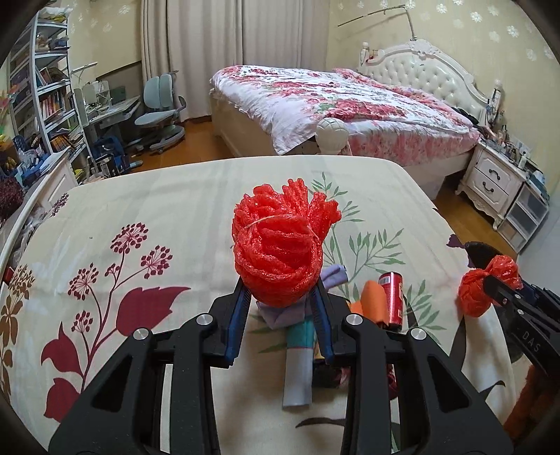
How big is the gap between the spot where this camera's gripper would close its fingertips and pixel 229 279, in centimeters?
8.0

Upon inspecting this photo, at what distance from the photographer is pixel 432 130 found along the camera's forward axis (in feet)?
2.651

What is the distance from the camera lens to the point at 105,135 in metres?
1.515

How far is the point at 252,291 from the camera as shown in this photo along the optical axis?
9.7 centimetres

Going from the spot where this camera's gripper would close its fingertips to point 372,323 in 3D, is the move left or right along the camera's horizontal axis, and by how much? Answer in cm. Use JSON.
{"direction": "right", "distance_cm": 3.6}

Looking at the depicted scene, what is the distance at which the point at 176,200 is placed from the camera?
0.915ft

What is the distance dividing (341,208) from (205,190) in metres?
0.188

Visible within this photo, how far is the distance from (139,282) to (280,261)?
174 millimetres

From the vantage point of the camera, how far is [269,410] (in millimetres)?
112

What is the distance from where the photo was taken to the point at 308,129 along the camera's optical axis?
58.3 centimetres

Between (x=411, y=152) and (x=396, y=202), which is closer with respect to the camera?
(x=396, y=202)

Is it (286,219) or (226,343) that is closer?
(226,343)

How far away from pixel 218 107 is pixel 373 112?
1.561 m

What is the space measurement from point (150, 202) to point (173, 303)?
176 mm

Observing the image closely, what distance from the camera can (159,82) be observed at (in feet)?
5.375

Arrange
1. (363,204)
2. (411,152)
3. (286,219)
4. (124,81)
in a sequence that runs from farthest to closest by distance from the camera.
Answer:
(124,81) > (411,152) > (363,204) > (286,219)

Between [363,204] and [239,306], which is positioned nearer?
[239,306]

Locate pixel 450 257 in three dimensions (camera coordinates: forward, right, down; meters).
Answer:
(0.214, 0.220, 0.041)

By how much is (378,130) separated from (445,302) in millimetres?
649

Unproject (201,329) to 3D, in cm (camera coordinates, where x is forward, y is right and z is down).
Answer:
(6.9, -2.9, 3.8)

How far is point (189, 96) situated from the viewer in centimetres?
217.7

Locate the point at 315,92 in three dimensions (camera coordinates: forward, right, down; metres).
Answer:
(0.786, 0.146, -0.570)

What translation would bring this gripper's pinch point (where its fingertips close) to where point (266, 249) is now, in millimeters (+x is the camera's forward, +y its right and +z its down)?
(-35, -6, -25)

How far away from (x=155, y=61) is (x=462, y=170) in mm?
3401

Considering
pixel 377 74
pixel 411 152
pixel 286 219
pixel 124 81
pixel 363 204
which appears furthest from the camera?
pixel 377 74

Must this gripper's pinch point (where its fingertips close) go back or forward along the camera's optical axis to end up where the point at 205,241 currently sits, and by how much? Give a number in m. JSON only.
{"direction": "forward", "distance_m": 0.095}

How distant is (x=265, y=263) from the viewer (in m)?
0.092
